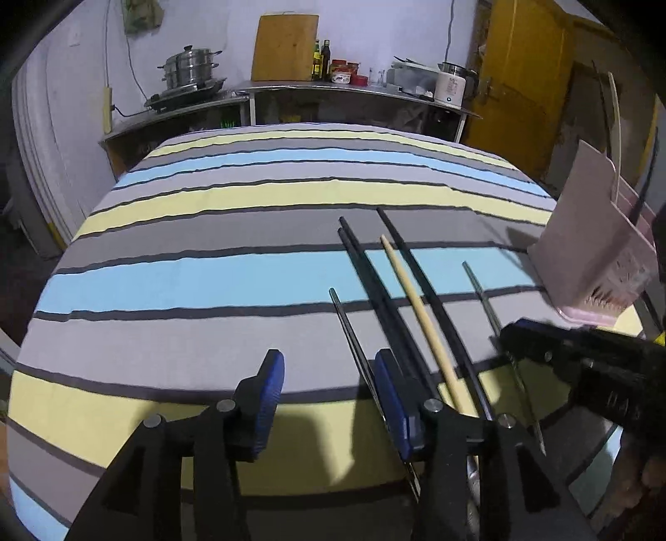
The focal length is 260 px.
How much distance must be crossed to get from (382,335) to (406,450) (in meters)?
0.08

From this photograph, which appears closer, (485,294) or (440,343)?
(440,343)

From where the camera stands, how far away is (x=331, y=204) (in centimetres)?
21.7

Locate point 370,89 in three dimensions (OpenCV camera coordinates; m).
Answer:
(0.189, -0.933, 0.904)

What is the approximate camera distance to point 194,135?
36.3 cm

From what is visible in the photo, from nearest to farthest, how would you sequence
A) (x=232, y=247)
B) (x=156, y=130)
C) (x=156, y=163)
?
(x=232, y=247) < (x=156, y=163) < (x=156, y=130)

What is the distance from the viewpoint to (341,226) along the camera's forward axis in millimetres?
197

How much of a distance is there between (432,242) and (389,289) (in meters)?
0.07

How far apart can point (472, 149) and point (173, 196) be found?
57.3cm

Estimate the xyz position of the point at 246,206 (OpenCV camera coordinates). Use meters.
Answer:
(-0.073, -0.074, 0.208)

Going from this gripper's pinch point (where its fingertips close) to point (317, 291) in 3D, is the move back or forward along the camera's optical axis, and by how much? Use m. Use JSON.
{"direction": "forward", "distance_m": 0.025}

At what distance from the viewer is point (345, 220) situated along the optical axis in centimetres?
20.1

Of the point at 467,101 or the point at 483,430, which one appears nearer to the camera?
the point at 483,430

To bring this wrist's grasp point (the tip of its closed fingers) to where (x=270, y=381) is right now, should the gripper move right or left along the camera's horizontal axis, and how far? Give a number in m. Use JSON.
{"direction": "left", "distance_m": 0.022}

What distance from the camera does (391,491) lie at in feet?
0.29

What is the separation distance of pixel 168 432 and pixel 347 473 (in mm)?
77

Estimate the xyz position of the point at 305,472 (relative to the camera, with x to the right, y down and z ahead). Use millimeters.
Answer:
(-11, 81, 92)

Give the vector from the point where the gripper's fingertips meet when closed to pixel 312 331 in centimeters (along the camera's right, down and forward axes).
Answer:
(-0.9, -1.3, 0.8)

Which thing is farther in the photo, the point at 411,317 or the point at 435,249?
the point at 435,249

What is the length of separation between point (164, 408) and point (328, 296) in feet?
0.38

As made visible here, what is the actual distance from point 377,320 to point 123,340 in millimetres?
159

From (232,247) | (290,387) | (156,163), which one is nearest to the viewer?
(290,387)

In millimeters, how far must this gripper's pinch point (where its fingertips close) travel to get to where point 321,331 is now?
16

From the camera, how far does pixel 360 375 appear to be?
4.89 inches

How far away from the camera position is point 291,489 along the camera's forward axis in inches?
3.41

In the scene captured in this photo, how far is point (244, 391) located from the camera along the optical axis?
0.08 metres

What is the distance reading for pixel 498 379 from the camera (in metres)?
0.12
